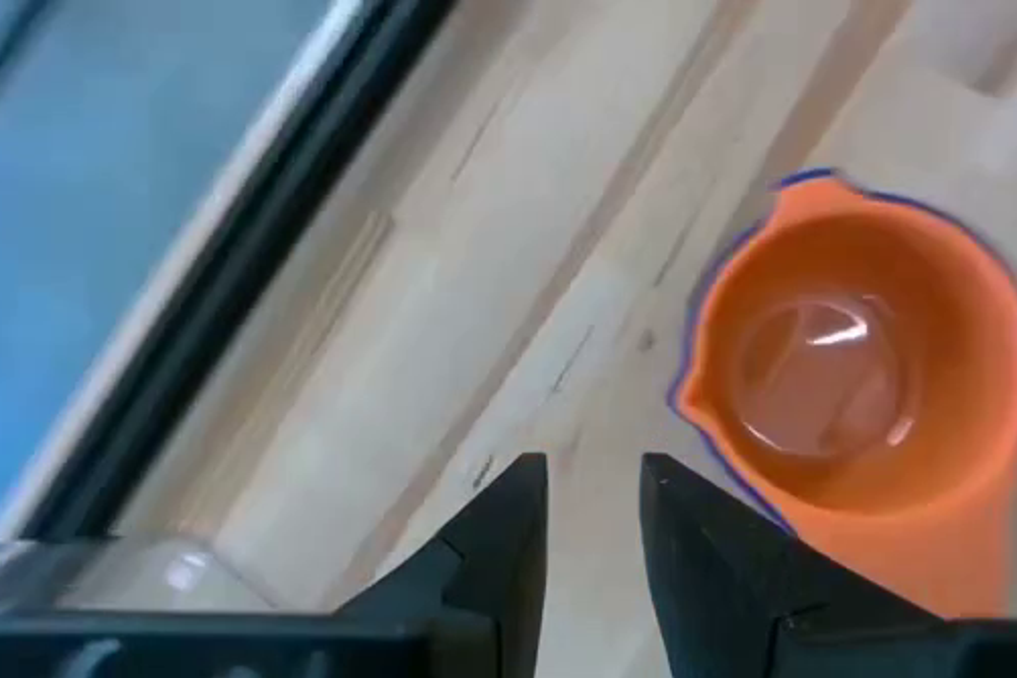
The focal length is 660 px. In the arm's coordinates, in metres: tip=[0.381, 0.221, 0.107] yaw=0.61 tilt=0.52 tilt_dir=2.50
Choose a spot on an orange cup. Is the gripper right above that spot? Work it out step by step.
Orange cup: at (859, 386)
Spot straight below the gripper: (634, 475)
Error right in the image ≈ 0.068 m
Error up in the image ≈ 0.026 m
Image right, in the arm's axes = (cos(yaw), sin(yaw)) = (cos(0.61), sin(0.61)) = (0.820, 0.573)
Image up, in the arm's axes = (-sin(yaw), cos(yaw)) = (-0.573, 0.820)
Move = error right * image right + error up * image up = 0.068 * (0.820, 0.573) + 0.026 * (-0.573, 0.820) = (0.041, 0.060) m
New position = tip + move = (0.381, 0.221) + (0.041, 0.060) = (0.422, 0.281) m
Distance to move = sqrt(0.041^2 + 0.060^2) = 0.073 m
Lined up (within 0.02 m)? 0.073 >= 0.02, so no
